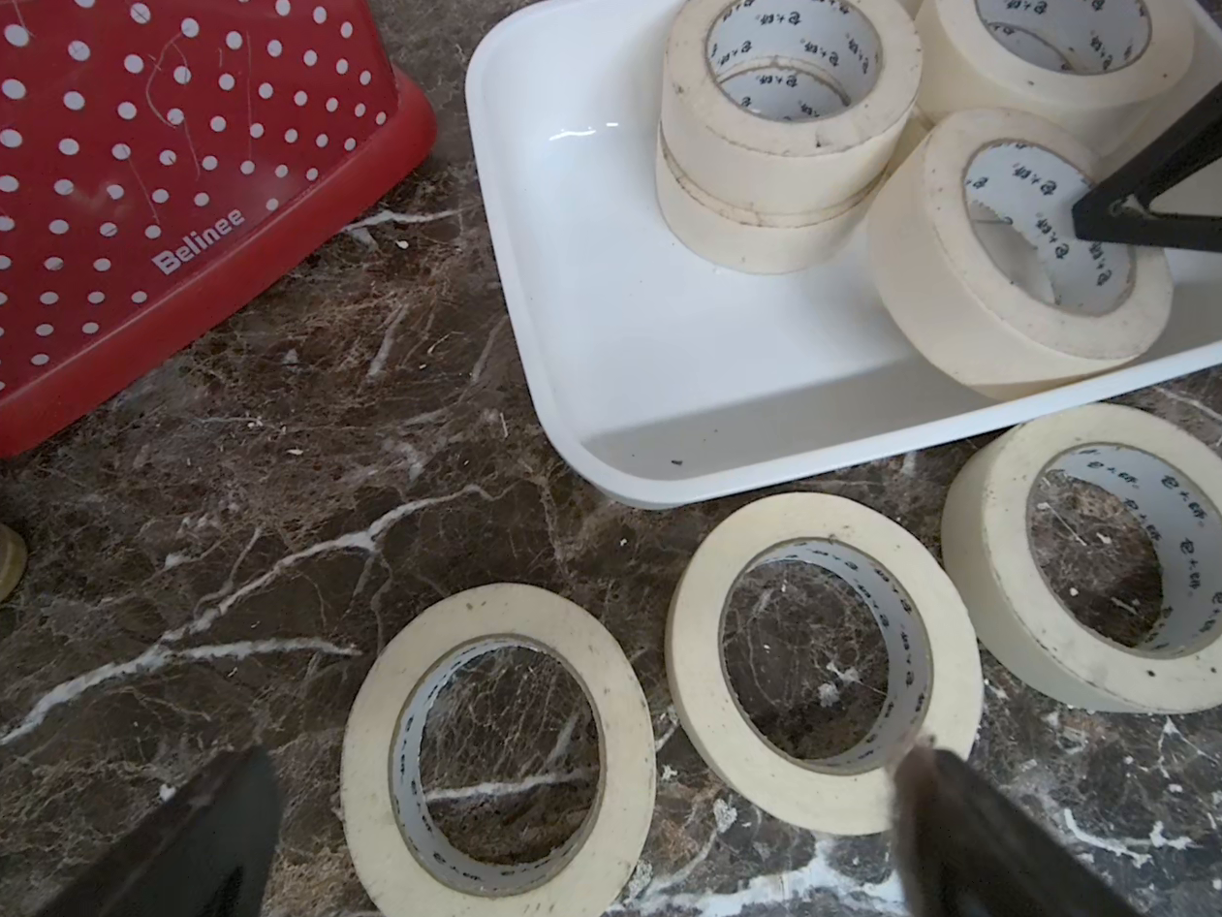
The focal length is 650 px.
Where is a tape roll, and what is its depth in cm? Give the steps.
Location: (490, 915)
Endpoints: (342, 774), (654, 774)
Span in pixels = 654 - 342 = 312 px
Actual span ~ 11.3 cm
Depth = focal length * actual span / span in pixels = 650 * 11.3 / 312 = 23.5 cm
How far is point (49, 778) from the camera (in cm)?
27.4
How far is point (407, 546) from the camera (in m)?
0.303
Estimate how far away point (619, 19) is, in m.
0.337
